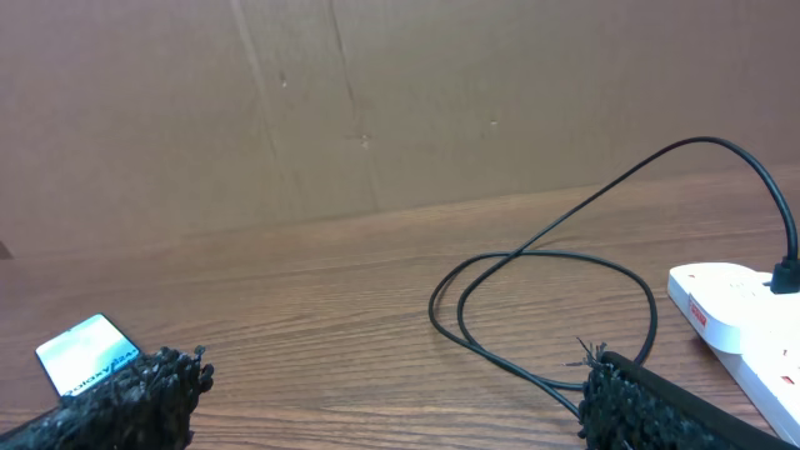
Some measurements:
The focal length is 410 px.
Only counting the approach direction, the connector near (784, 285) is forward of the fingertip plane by 146 millimetres.
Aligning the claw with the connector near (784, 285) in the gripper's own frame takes 246 millimetres right and 71 millimetres down.
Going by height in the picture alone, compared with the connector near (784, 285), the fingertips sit lower.
